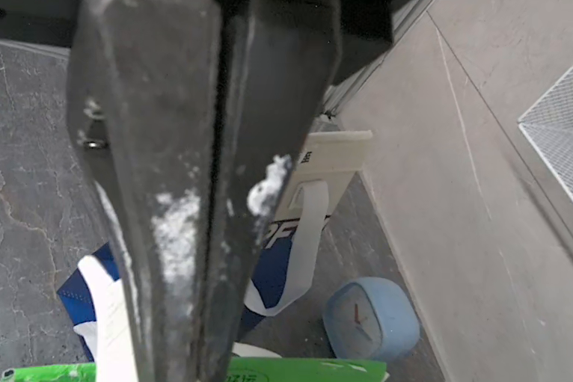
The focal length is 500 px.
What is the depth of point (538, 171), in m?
0.644
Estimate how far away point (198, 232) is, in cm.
8.2
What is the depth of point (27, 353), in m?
0.462
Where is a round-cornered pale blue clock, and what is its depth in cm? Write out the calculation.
Pixel: (372, 327)
Edge pixels: (328, 337), (411, 305)
Span in the image = sqrt((411 - 328)**2 + (337 - 305)**2) = 89 px
Actual span ~ 10.6 cm
Distance = focal length * actual span / span in the image = 500 * 10.6 / 89 = 59.6 cm
